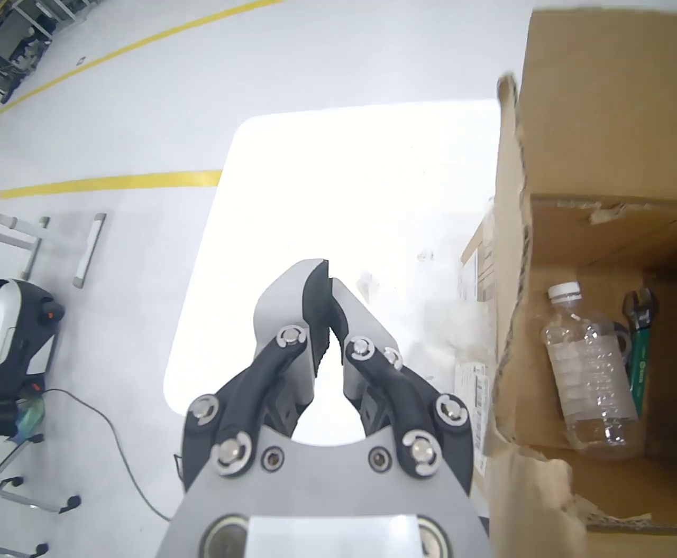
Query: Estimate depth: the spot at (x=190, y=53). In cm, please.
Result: 168.6 centimeters
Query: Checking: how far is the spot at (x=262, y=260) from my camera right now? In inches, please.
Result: 17.2 inches
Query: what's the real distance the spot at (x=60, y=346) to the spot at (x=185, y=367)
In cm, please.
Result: 162.8 centimeters
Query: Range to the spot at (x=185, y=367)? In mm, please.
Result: 434 millimeters
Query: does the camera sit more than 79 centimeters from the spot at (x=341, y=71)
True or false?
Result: true
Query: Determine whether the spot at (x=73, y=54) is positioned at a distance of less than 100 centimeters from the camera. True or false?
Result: false
